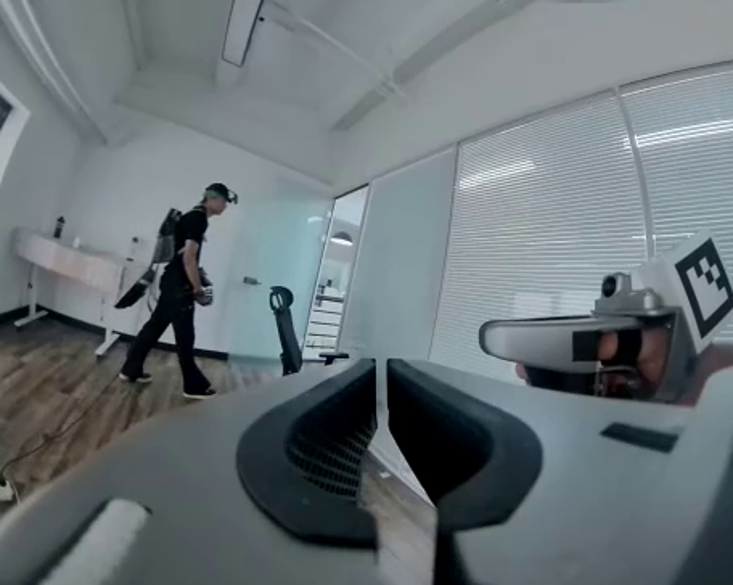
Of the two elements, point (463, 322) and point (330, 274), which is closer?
point (463, 322)

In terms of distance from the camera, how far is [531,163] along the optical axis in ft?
3.510

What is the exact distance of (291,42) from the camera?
1.644 m

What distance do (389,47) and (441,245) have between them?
1977 mm

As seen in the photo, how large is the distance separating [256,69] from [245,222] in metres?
1.916

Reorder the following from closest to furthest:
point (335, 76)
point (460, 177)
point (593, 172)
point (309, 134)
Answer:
1. point (593, 172)
2. point (460, 177)
3. point (335, 76)
4. point (309, 134)

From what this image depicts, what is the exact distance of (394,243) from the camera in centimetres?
196.4

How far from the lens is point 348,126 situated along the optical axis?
2977mm

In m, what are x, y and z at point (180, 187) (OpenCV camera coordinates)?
(-2.094, -1.078, 2.168)

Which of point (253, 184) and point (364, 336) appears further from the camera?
point (253, 184)

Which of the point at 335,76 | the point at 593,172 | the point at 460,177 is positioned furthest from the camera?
the point at 335,76

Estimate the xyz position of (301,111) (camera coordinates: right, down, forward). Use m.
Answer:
(-0.949, -2.480, 2.742)

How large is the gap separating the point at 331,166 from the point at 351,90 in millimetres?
1089

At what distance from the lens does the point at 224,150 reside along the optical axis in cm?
233.9

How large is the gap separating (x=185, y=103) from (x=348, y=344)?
335.1 centimetres

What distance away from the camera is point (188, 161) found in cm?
215.7

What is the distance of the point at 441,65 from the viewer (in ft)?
5.458

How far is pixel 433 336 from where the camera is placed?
1.535 metres

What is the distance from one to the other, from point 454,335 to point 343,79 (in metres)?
2.905

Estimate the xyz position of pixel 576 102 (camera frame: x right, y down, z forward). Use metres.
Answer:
(1.179, -0.997, 0.810)

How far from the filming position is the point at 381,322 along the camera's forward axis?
1.960 metres

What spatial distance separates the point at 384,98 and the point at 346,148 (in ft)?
2.904

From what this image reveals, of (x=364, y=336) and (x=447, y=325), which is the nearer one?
(x=447, y=325)
